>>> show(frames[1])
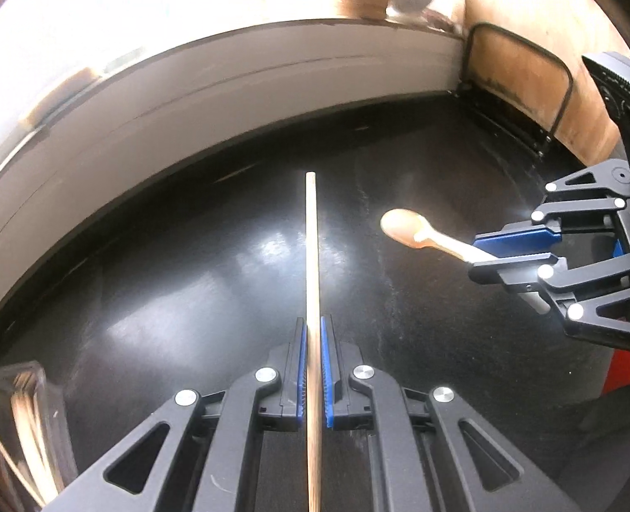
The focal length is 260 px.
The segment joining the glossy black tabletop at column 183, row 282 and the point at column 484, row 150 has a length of 474 mm.
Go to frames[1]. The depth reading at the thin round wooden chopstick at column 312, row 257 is 139 mm.
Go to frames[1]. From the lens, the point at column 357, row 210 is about 253 mm away.
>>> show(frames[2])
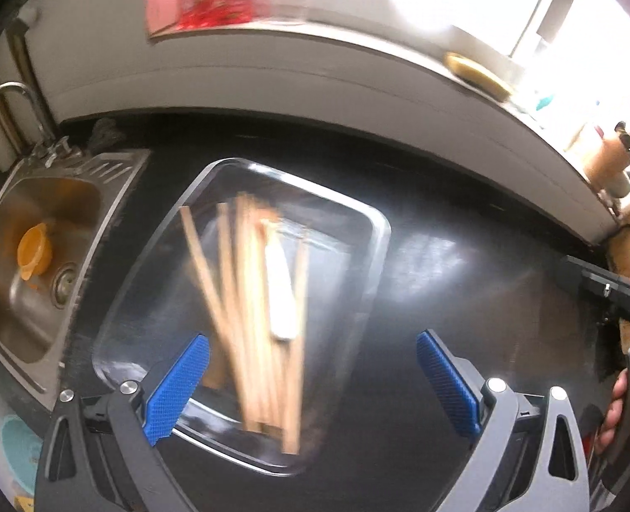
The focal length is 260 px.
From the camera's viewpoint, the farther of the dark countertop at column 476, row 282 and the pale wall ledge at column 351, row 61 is the dark countertop.
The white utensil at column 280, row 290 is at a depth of 231 mm.
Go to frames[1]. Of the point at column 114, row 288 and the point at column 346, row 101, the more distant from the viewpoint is the point at column 346, row 101.
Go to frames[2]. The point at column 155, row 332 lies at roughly 210 mm from the camera.
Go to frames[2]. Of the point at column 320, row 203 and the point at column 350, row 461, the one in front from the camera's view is the point at column 350, row 461.
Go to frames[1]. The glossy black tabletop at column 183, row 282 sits 210 mm from the camera.
